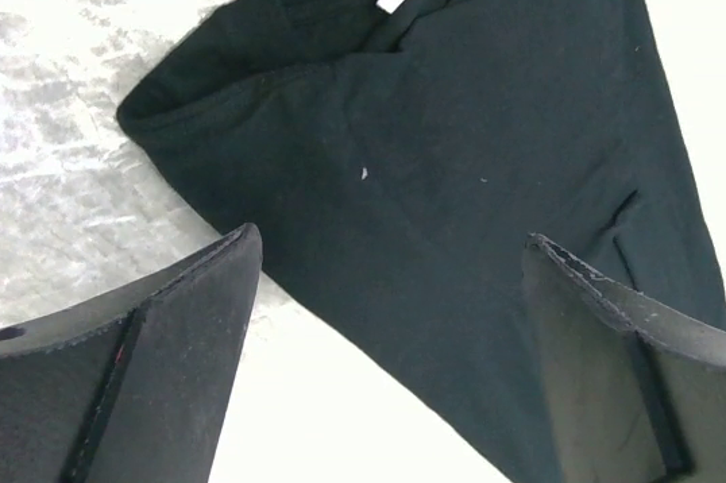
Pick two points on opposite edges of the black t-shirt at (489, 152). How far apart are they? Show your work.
Physical size ≈ 29.8 cm
Endpoints: (321, 318), (643, 2)
Size in pixels = sqrt((643 - 321)^2 + (318 - 2)^2) = 451 px
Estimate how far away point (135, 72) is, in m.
0.219
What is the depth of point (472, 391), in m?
0.387
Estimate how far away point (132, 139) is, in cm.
21.6
